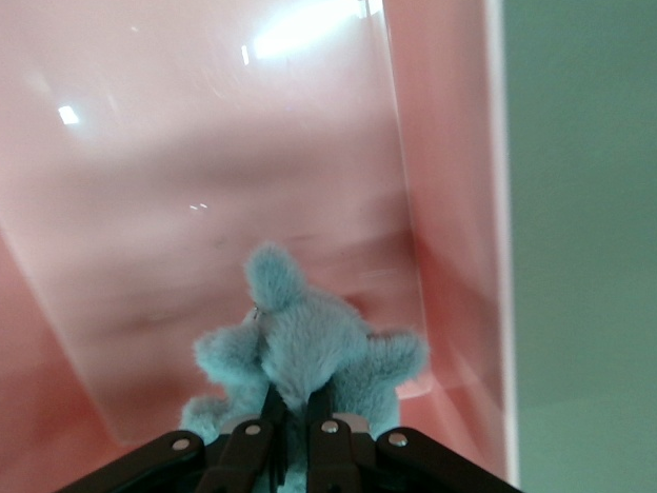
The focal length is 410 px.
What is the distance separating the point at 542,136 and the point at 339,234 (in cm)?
11.5

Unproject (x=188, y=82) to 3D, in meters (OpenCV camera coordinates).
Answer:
(-0.066, -0.078, 0.192)

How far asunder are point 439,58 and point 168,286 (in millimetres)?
181

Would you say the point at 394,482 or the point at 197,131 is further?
the point at 197,131

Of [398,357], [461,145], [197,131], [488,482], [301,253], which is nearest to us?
[488,482]

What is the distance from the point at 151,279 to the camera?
0.752ft

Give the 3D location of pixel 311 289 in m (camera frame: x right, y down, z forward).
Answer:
(-0.007, 0.017, 0.163)

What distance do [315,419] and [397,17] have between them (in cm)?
15.9

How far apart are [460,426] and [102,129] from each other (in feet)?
0.781

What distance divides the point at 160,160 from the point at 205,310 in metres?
0.088

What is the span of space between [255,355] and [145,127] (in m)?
0.126

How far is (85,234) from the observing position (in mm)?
219

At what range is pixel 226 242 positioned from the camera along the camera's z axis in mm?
222

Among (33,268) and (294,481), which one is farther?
(33,268)

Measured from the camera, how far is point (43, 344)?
0.234 m

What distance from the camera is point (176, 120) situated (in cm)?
19.8

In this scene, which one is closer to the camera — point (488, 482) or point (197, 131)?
point (488, 482)

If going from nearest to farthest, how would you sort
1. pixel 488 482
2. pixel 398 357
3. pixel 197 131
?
1. pixel 488 482
2. pixel 398 357
3. pixel 197 131

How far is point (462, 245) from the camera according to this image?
15.5 centimetres

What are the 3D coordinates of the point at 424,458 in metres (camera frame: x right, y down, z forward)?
(0.024, 0.053, 0.101)

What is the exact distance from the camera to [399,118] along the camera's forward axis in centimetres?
20.0

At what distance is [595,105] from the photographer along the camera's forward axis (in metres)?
0.201

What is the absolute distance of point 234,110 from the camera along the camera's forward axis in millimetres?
197
